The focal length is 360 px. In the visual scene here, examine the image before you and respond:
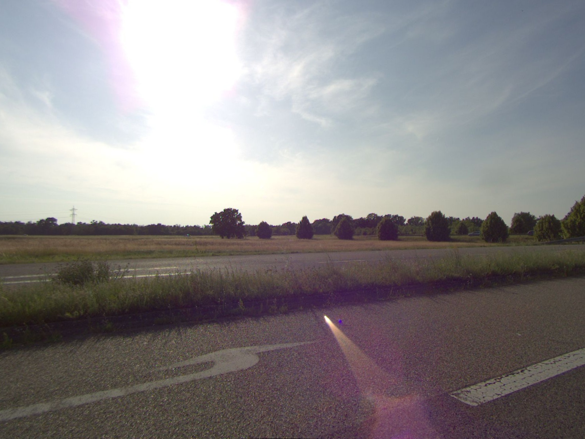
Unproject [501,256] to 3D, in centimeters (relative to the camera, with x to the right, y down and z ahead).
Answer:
(638, 110, 1121)

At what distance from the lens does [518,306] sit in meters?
6.71

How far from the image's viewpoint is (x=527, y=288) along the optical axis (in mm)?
8505

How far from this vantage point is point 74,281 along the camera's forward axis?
6.47 m

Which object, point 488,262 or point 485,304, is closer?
point 485,304

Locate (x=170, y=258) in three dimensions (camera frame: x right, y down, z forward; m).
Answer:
(-4.63, 1.42, 13.48)

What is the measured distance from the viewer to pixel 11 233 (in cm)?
6324

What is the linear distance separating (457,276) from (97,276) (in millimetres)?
8290

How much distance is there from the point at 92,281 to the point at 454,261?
28.1ft

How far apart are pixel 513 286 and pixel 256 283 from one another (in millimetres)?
6559

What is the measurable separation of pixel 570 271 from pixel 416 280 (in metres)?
6.77

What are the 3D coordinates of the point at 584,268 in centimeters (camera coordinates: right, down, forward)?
(979, 159, 1239)

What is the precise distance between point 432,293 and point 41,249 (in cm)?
2663

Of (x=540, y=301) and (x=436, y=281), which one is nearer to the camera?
(x=540, y=301)

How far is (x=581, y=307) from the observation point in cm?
672

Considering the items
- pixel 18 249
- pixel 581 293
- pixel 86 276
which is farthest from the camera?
pixel 18 249

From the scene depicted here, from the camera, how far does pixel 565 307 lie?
6.79m

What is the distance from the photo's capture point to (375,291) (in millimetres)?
7489

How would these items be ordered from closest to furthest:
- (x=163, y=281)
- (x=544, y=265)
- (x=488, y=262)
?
(x=163, y=281) < (x=488, y=262) < (x=544, y=265)

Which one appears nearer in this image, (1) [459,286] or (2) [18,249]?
(1) [459,286]

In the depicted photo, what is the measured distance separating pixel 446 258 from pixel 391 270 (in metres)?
2.73

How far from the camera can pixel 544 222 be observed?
3139 inches

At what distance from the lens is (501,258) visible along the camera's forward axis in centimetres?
1120
